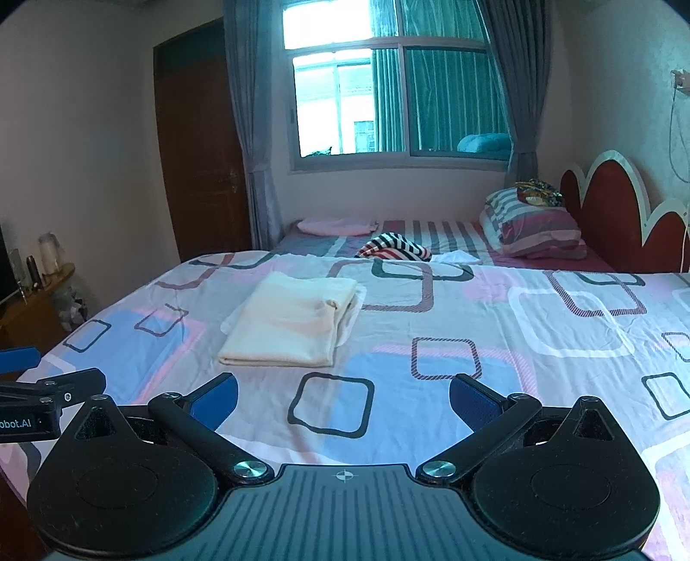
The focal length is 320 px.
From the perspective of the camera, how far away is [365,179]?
6.968ft

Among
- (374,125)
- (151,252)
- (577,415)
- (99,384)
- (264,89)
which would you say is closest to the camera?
(577,415)

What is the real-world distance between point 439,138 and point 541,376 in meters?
2.156

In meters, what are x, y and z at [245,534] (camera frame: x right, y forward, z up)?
(-0.016, 0.040, -0.038)

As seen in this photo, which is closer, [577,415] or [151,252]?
[577,415]

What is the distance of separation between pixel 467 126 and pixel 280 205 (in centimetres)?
151.4

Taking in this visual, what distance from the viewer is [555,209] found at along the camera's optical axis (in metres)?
1.402

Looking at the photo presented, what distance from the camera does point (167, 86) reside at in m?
1.942

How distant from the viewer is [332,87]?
200.9 cm

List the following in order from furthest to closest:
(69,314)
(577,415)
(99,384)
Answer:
1. (69,314)
2. (99,384)
3. (577,415)

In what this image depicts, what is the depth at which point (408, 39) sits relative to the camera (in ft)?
5.415

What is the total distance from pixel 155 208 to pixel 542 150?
10.132 ft

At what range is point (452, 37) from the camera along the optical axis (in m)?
1.570

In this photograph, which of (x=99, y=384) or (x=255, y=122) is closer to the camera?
(x=99, y=384)

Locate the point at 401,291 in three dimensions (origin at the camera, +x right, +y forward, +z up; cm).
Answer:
(11.1, 63.0, 1.6)

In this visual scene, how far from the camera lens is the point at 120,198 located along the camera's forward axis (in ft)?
6.605

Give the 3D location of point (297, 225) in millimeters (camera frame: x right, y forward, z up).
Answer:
(-318, 2105, 495)

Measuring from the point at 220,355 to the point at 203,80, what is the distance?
2.445 metres

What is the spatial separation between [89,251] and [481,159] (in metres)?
2.906

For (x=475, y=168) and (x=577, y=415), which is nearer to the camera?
(x=577, y=415)

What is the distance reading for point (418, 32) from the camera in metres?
1.621

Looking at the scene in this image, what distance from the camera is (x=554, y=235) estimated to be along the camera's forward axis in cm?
136.9

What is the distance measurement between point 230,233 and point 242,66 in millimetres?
1313
